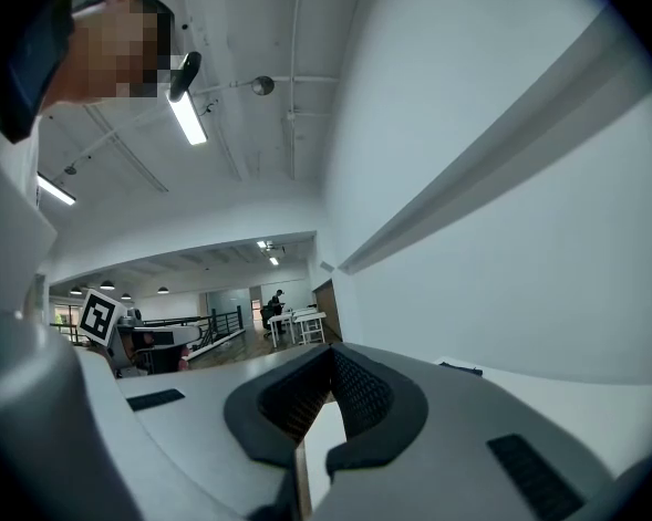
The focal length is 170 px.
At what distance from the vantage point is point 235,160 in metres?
2.093

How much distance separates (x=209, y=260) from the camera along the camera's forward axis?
4533mm

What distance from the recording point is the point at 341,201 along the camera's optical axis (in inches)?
70.69

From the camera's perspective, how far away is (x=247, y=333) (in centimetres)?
522.8

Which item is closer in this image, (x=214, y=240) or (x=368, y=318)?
(x=368, y=318)

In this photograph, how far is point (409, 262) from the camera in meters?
1.093

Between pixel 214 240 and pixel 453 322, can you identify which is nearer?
pixel 453 322

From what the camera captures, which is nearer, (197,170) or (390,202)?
(390,202)

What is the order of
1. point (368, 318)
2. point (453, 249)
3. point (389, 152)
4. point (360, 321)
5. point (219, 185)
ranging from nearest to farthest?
point (453, 249)
point (389, 152)
point (368, 318)
point (360, 321)
point (219, 185)

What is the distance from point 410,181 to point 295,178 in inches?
95.34

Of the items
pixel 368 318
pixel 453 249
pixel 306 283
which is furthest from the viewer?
pixel 306 283

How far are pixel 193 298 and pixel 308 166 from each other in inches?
194.71

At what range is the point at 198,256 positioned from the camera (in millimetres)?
4309

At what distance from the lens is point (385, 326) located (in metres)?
1.527

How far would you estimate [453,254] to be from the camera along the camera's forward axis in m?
0.717

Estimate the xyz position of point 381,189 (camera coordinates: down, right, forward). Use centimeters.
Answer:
(-45.4, 35.1, 99.2)

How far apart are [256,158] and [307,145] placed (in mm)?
895

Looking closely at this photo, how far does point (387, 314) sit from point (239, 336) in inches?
224.08

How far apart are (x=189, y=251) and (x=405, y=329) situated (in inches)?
124.77

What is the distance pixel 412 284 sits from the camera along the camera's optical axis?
107.5 centimetres

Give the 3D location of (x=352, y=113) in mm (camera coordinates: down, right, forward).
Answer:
(-1230, 212, 1122)

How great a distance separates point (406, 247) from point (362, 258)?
0.794 m

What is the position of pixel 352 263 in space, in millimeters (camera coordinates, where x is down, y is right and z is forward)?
(44, 352, 2202)
